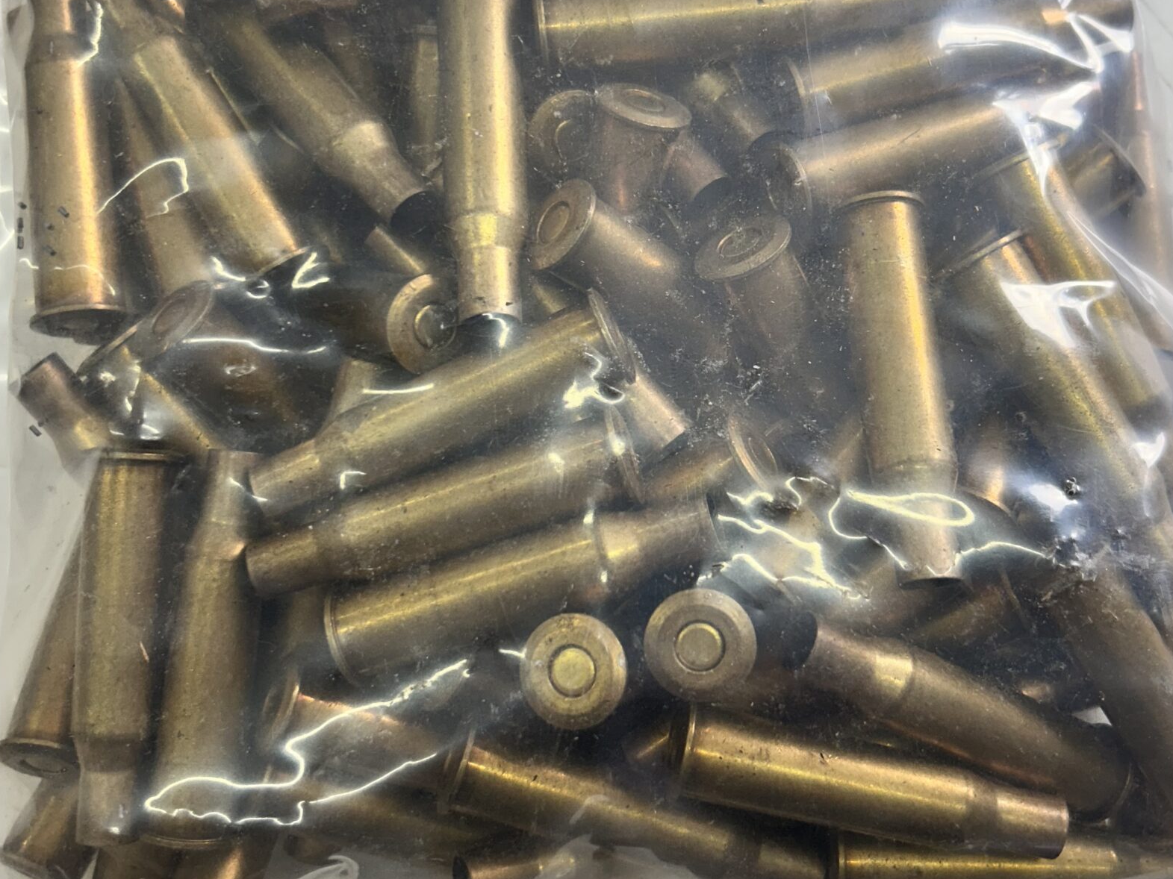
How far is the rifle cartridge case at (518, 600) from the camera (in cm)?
20.0
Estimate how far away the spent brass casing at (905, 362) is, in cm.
19.8
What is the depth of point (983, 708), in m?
0.198
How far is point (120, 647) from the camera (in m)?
0.204
